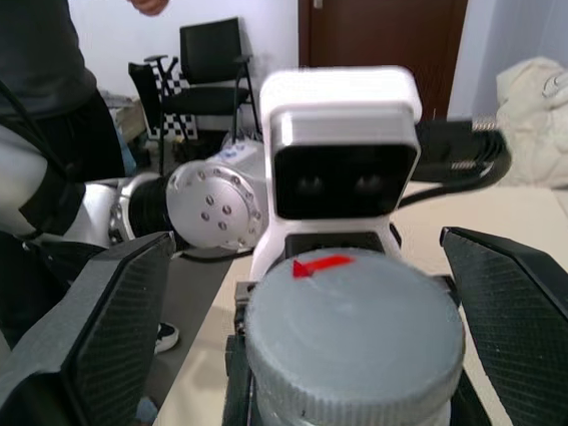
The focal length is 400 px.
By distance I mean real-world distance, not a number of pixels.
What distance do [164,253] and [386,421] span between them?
0.060 metres

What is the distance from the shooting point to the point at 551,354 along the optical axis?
6.5 cm

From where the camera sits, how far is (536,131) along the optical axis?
3.344 feet

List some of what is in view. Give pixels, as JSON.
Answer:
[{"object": "chair", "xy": [210, 60]}, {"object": "lid", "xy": [354, 335]}, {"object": "person", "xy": [26, 38]}]

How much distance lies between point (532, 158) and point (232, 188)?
100.5cm

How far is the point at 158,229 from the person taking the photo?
0.274 m

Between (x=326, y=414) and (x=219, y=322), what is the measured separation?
1.094 feet

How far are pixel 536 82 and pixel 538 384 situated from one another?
1337 millimetres

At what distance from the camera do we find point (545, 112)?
3.360ft

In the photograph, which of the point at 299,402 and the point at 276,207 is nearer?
the point at 299,402

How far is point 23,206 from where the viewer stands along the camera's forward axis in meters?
0.253

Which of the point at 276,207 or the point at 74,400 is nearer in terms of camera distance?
the point at 74,400

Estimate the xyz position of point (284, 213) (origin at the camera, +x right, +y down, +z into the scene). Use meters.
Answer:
(0.000, 0.000, 0.136)

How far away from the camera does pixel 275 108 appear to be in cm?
11.0

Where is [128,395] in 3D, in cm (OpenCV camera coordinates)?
(-2.8, 3.3, 7.1)

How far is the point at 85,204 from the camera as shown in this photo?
0.929ft

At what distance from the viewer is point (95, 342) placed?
0.201ft

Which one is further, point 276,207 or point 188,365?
point 188,365
